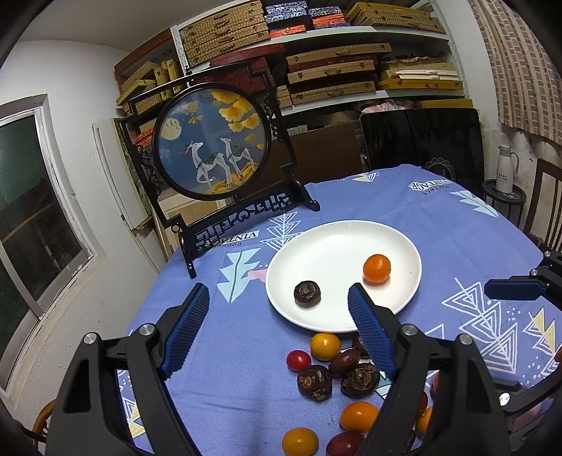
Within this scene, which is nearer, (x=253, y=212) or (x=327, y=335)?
(x=327, y=335)

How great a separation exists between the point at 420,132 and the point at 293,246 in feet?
3.844

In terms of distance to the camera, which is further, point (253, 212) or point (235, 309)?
point (253, 212)

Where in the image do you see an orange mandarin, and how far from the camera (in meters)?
(377, 268), 0.290 meters

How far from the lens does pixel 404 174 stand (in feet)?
2.014

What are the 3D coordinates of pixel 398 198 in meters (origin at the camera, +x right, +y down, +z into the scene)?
(0.316, -0.085, 0.500)

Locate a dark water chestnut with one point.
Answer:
(306, 294)

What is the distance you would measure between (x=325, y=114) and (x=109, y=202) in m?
1.486

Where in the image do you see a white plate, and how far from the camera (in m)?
(327, 246), 0.420 m

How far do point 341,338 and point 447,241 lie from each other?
27.7cm

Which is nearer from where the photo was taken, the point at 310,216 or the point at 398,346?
the point at 398,346

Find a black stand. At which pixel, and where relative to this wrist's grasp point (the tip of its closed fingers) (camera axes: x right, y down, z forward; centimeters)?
[211,140], offset (-16.3, -25.5, 34.9)

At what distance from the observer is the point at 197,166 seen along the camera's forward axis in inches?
19.08

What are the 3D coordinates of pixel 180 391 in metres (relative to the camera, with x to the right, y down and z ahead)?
(-0.141, 0.233, 0.224)

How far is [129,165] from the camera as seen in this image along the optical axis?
1250 millimetres

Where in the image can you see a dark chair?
[422, 140]

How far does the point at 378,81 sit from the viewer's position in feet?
3.329

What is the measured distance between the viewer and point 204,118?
0.451 meters

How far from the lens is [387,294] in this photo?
281mm

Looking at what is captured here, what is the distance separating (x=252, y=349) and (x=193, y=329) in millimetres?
225

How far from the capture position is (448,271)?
0.883ft

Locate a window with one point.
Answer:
(32, 196)

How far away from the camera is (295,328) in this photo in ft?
0.950
